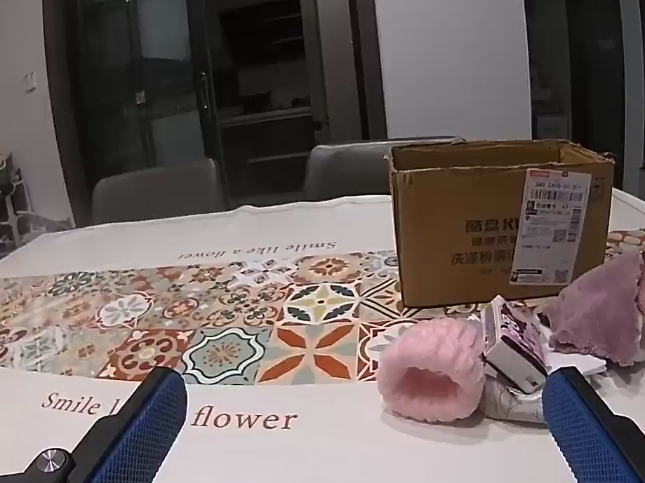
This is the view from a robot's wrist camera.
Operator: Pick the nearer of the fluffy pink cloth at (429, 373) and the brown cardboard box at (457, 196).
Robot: fluffy pink cloth
